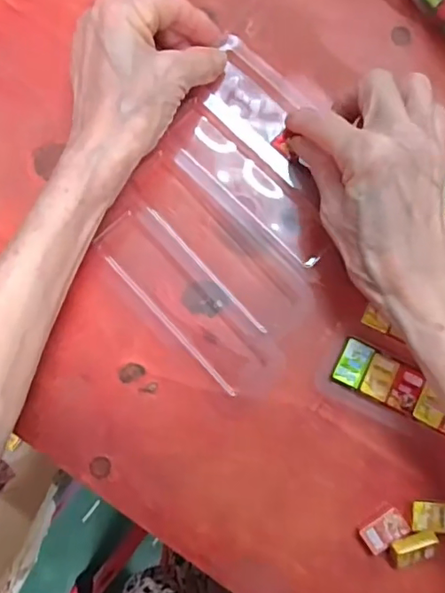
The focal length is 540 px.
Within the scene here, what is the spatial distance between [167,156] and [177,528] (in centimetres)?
22.2

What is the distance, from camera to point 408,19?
0.348m

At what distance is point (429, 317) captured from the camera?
0.271m

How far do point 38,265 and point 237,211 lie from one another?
126mm

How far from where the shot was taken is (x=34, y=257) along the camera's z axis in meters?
0.262

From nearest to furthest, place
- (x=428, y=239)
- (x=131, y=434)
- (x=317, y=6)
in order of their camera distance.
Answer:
(x=428, y=239) < (x=131, y=434) < (x=317, y=6)

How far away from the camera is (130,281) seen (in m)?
0.324

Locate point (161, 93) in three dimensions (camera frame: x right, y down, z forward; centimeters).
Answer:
(-3.2, -10.6, 28.3)

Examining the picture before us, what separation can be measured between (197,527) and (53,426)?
0.102 metres

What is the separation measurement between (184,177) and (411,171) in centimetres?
13.5

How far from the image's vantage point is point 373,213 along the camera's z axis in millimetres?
271

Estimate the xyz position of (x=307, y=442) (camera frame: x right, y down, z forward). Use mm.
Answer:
(49, 85, 317)

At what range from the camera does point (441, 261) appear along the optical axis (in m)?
0.276

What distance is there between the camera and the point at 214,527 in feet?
1.030

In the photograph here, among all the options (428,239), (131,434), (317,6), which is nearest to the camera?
(428,239)

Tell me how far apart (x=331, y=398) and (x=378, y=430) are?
1.34 inches

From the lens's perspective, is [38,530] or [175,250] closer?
[175,250]

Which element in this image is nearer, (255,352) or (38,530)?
(255,352)

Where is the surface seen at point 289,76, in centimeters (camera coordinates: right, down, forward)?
(4.2, -13.8, 34.0)

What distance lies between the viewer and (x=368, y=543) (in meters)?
0.311

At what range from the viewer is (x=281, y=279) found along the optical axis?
32.5 centimetres

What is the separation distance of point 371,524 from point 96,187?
240mm
